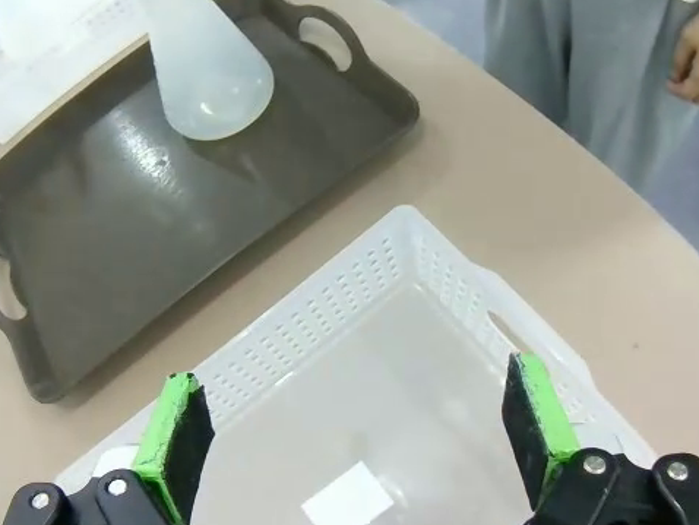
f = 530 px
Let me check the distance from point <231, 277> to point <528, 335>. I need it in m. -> That's roughly 0.229 m.
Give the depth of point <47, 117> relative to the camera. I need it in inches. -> Looks like 18.7 in.
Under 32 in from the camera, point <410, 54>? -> yes
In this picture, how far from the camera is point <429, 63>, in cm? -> Approximately 46.1 cm.
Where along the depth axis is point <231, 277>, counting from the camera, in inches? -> 15.9 in from the camera.
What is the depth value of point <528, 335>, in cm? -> The depth is 27.8 cm.
